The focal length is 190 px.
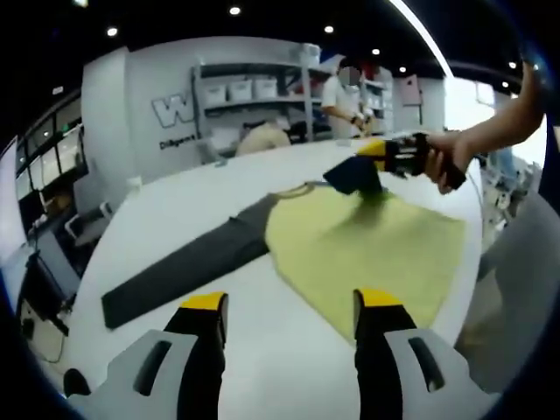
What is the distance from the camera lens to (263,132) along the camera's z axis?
1.586 metres

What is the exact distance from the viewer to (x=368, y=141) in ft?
4.616

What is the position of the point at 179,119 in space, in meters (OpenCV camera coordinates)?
(-1.449, -1.260, 2.062)

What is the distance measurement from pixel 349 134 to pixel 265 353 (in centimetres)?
185.2

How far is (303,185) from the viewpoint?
1.771 feet

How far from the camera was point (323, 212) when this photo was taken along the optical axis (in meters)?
0.384

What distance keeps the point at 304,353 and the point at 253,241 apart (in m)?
0.208

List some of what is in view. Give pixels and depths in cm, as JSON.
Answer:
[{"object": "grey sleeve", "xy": [176, 272], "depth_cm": 25.3}, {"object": "round white counter", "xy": [262, 349], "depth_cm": 15.1}]

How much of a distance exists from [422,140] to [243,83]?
2307mm

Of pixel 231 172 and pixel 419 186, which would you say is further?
pixel 231 172

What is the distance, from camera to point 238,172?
75.0 centimetres

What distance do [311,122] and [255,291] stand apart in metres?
2.662

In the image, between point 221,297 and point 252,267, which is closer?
point 221,297

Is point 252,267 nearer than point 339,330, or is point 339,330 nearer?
point 339,330

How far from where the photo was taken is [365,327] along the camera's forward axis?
0.069 m

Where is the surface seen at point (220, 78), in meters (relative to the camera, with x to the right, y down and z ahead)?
(-0.923, -1.892, 2.061)

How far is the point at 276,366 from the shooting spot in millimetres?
133

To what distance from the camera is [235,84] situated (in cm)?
183.1
